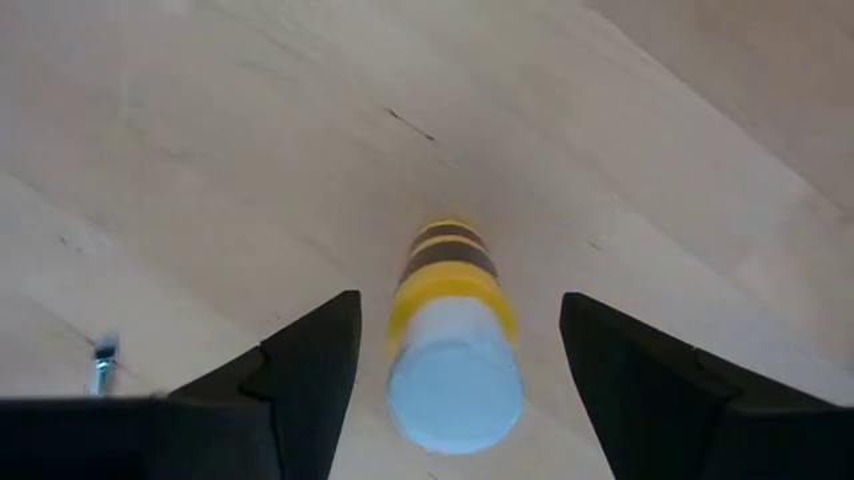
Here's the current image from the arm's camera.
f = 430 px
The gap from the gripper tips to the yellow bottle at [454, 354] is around 3 centimetres.
